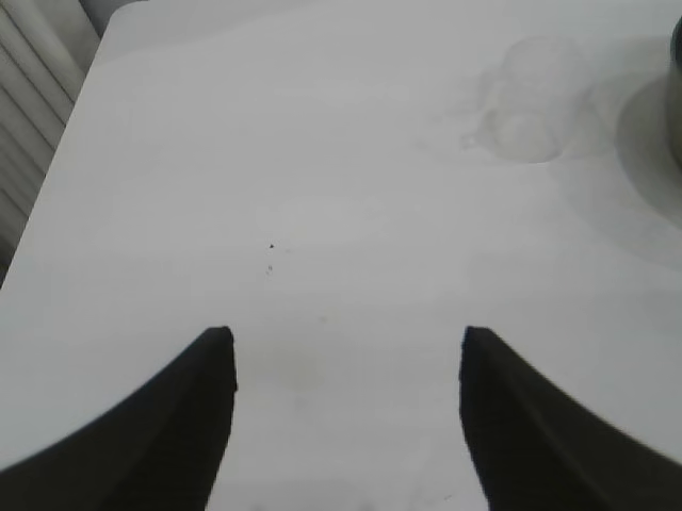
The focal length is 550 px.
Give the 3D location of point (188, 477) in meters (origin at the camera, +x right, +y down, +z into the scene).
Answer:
(-0.027, 0.040, 0.093)

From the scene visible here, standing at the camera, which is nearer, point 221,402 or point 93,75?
point 221,402

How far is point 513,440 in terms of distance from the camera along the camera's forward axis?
9.1 centimetres

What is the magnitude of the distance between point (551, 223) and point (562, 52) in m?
0.203

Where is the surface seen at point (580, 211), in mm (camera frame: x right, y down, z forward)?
(172, -22, 413)

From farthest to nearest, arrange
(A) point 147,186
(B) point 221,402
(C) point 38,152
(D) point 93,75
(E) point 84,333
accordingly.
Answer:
1. (C) point 38,152
2. (D) point 93,75
3. (A) point 147,186
4. (E) point 84,333
5. (B) point 221,402

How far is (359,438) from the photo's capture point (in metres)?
0.322

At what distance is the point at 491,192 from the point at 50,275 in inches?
13.18

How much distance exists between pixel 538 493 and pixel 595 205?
0.376 meters

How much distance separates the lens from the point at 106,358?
363 millimetres

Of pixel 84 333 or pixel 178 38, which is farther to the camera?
pixel 178 38

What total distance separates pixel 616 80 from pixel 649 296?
0.223 metres

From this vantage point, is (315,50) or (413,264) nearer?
(413,264)

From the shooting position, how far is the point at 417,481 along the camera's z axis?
30.7 cm

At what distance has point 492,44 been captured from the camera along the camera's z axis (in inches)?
20.85

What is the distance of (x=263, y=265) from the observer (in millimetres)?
394

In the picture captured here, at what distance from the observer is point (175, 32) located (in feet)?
1.847

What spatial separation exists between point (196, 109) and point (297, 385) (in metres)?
0.278

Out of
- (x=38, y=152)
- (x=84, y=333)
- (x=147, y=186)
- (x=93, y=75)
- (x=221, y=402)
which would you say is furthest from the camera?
(x=38, y=152)

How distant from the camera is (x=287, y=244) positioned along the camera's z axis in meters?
0.404

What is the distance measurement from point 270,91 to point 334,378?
0.281m

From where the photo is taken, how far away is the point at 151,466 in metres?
0.075

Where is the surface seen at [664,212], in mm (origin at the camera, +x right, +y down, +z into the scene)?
(232, -21, 410)
